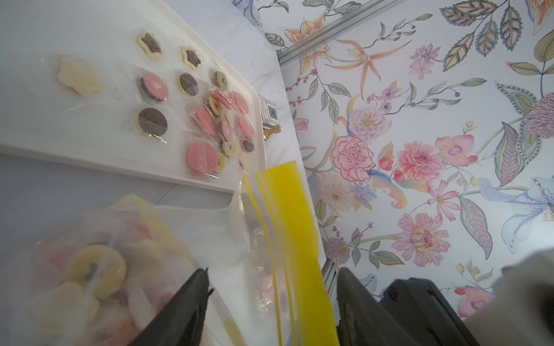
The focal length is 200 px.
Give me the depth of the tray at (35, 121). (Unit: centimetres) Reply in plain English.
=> The camera sees the tray at (35, 121) at a depth of 15 cm.
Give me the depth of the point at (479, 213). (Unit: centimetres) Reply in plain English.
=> The camera sees the point at (479, 213) at a depth of 56 cm.
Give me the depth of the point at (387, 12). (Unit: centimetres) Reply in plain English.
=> The camera sees the point at (387, 12) at a depth of 63 cm.
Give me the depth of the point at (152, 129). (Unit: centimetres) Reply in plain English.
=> The camera sees the point at (152, 129) at a depth of 22 cm.
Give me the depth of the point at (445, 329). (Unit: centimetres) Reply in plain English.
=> The camera sees the point at (445, 329) at a depth of 11 cm.
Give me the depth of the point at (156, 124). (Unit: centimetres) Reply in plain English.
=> The camera sees the point at (156, 124) at a depth of 23 cm.
